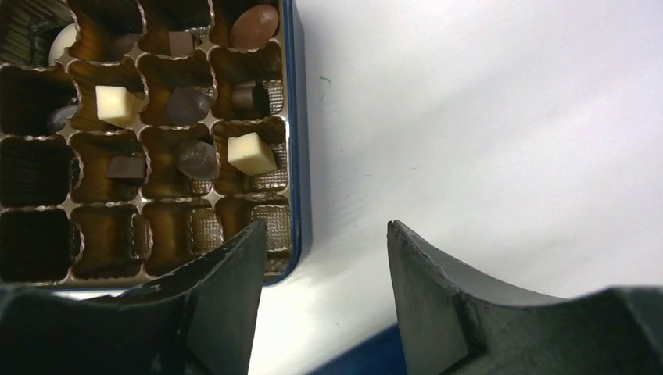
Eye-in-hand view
Suppose the round brown chocolate at pixel (256, 23) and the brown gridded liner at pixel (98, 232) swapped positions. From the camera's view, which side of the brown gridded liner at pixel (98, 232) would the round brown chocolate at pixel (256, 23) sit on, left or right? Answer: left
If the round brown chocolate at pixel (256, 23) and the brown gridded liner at pixel (98, 232) swapped places, which one would move rightward in the picture, the brown gridded liner at pixel (98, 232) or the round brown chocolate at pixel (256, 23)? Answer: the brown gridded liner
